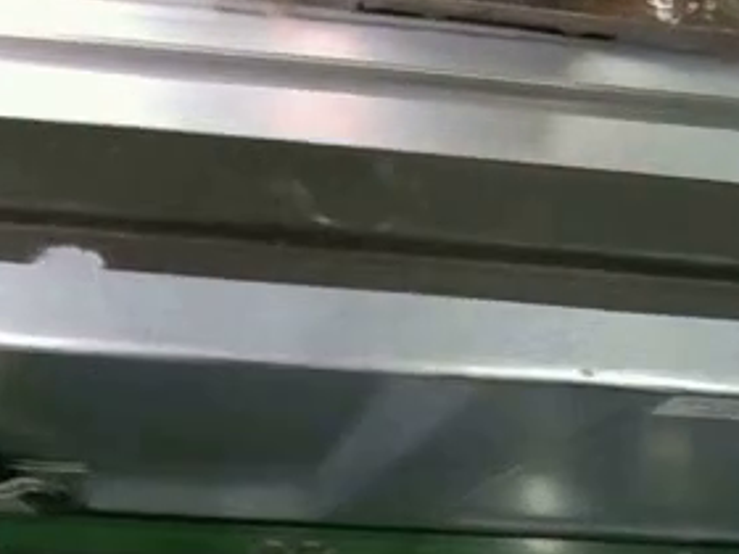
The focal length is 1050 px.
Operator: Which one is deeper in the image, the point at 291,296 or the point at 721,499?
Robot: The point at 721,499.
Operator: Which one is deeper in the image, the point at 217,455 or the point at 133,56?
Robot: The point at 133,56.
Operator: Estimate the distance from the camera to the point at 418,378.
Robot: About 8.4 cm.
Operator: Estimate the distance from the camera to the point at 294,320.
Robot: About 8.3 cm.
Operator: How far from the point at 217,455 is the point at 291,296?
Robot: About 9.2 cm.
